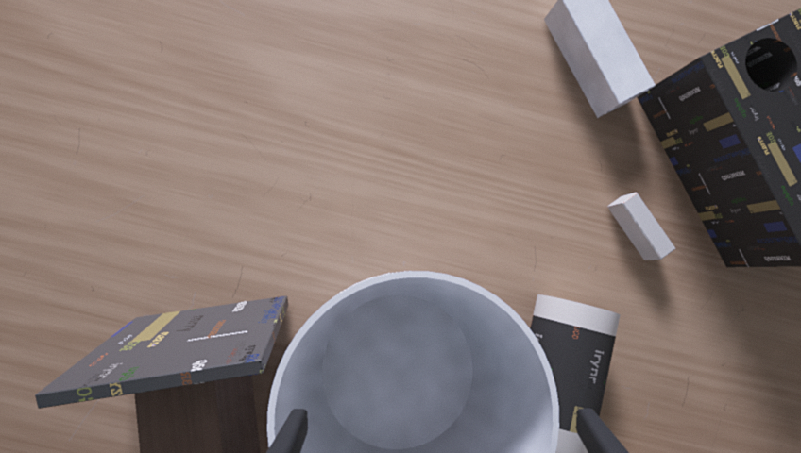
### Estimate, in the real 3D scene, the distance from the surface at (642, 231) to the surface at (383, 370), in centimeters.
21.6

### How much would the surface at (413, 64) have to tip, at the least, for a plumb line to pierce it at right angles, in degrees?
0

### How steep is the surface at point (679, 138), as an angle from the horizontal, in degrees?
90

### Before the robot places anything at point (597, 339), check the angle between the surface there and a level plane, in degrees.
11

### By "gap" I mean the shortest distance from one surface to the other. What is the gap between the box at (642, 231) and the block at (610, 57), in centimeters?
6.5

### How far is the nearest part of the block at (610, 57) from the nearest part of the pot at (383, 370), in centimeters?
18.3

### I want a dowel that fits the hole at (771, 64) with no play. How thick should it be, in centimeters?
3.7

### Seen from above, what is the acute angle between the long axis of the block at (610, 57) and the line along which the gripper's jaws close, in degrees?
63

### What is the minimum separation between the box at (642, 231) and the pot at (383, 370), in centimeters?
13.9

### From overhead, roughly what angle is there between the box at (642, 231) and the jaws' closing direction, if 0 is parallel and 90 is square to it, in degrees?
56

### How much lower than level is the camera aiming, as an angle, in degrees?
83

